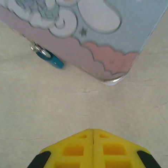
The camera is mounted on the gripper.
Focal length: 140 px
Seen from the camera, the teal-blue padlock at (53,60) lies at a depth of 14.6 centimetres.
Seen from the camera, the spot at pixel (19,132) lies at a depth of 17.6 centimetres.
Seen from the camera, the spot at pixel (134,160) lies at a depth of 5.5 centimetres.
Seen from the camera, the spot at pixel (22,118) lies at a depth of 17.7 centimetres.
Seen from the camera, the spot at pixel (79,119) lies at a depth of 16.3 centimetres.
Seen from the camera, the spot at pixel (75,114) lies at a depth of 16.4 centimetres.
